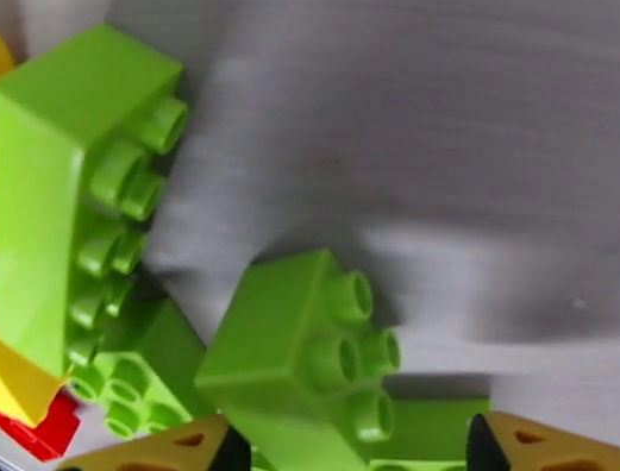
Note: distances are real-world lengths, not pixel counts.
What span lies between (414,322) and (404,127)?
44 mm

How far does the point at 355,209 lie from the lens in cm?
8.9

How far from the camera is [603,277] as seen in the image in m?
0.086

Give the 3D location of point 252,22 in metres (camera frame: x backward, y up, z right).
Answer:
(-0.073, 0.033, -0.010)

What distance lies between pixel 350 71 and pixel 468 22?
2.0 cm

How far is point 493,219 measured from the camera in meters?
0.084

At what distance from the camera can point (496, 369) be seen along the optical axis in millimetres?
107

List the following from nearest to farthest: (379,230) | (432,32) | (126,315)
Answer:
(432,32)
(379,230)
(126,315)

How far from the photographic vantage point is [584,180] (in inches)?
2.96

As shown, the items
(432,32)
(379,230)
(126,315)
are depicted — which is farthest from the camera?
(126,315)

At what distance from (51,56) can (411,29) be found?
0.055 m

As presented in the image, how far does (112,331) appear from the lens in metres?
0.108

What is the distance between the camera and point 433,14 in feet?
0.217

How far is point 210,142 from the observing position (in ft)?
0.289

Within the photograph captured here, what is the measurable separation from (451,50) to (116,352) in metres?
0.089

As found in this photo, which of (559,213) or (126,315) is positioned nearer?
(559,213)

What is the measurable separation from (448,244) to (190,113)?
52 mm

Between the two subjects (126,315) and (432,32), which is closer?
(432,32)

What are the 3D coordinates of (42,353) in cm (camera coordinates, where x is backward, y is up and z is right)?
(-8.7, -2.5, -5.4)

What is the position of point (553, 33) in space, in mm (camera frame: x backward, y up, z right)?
(-63, 29, 35)

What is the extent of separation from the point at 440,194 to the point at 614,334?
0.178 feet

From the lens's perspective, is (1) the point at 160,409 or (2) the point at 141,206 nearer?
(2) the point at 141,206

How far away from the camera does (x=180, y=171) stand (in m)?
0.093
